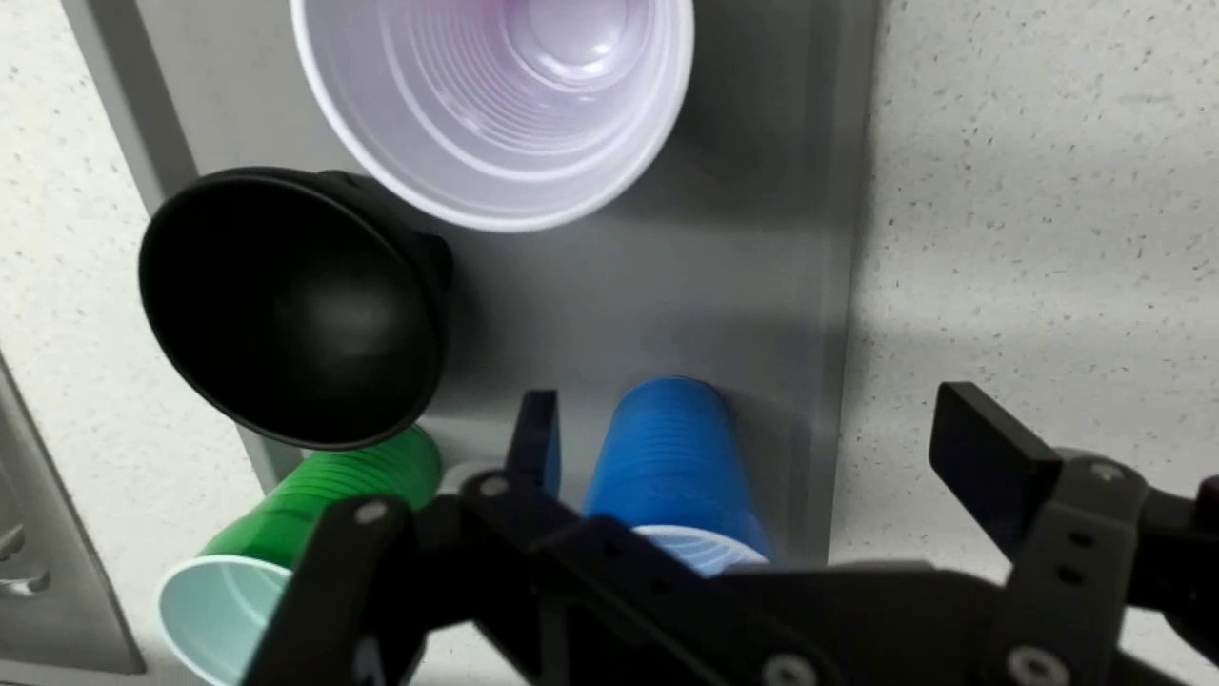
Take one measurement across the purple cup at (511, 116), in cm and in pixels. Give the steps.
Physical size ≈ 8.6 cm
Endpoints: (326, 116), (676, 116)
Size in the image = 676 - 326 = 350 px
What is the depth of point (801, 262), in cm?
29.9
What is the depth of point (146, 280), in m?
0.270
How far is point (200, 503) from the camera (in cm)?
42.2
